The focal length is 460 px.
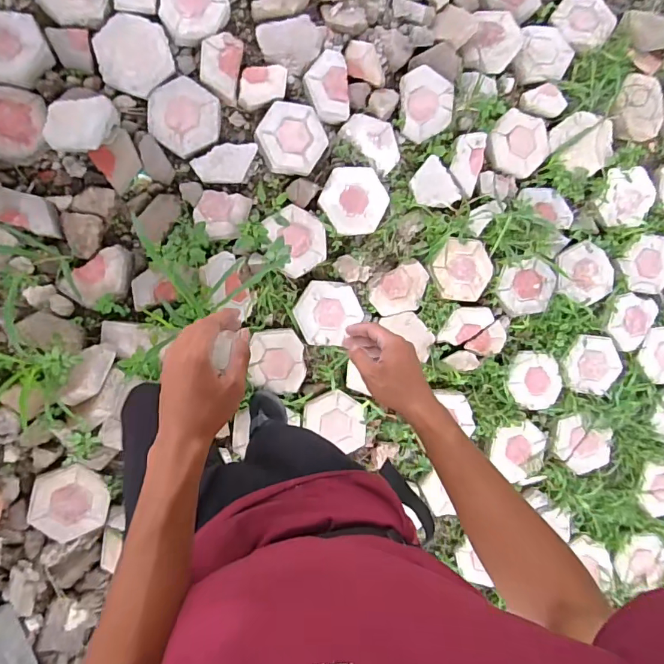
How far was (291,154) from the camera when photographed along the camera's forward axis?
4.558 ft

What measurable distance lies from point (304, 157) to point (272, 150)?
0.104m

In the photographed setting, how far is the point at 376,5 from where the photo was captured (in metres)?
1.450

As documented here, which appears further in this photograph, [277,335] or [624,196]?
[624,196]

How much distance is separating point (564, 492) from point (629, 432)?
0.321m

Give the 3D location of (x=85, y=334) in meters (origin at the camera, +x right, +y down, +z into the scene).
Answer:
(-0.711, 0.008, 1.342)

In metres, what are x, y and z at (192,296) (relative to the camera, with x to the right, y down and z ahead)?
(-0.387, -0.097, 1.288)

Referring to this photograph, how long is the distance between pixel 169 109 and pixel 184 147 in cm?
11.6

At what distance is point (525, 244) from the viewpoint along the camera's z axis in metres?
1.508

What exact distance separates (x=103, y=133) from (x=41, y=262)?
1.320ft

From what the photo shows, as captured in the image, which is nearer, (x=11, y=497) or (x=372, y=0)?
(x=11, y=497)

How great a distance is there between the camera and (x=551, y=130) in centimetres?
151.5

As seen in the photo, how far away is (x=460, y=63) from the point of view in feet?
4.856

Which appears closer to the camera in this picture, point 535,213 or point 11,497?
point 11,497

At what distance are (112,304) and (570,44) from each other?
1.681 metres

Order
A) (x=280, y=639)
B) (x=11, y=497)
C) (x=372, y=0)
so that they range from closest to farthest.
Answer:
(x=280, y=639) < (x=11, y=497) < (x=372, y=0)

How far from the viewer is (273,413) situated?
4.629ft

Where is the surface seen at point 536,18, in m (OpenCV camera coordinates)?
(0.690, -1.056, 1.566)

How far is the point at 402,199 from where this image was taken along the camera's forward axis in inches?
58.08

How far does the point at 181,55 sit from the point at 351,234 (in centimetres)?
73.4

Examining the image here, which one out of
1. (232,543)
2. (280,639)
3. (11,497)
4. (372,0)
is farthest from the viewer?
(372,0)

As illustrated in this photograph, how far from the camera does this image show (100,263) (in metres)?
1.319

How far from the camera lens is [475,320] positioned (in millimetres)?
1522
